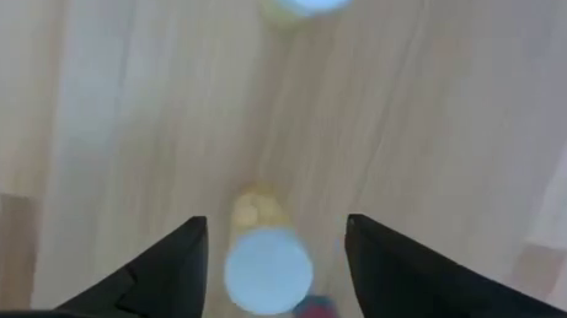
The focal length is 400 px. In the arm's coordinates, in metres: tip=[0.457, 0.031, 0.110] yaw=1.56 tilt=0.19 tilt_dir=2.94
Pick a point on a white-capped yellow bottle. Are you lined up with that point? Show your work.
White-capped yellow bottle: pixel (266, 262)
Where the gripper would land: (274, 227)
Gap right in the picture ≈ -0.003 m
Gap up in the picture ≈ -0.010 m
Picture right, in the arm's axes = (cos(yaw), sin(yaw)) = (cos(1.56), sin(1.56)) = (0.011, 1.000)
Picture up, in the arm's axes = (-sin(yaw), cos(yaw)) = (-1.000, 0.011)
Move = gap right · picture right + gap up · picture up = -0.003 · (0.011, 1.000) + (-0.010) · (-1.000, 0.011) = (0.010, -0.003) m
New position = tip + move = (0.457, 0.031) + (0.010, -0.003) = (0.467, 0.028) m
Distance to move = √(0.010² + (-0.003)²) = 0.010 m
Lined up (within 0.02 m)? 0.010 < 0.02, so yes
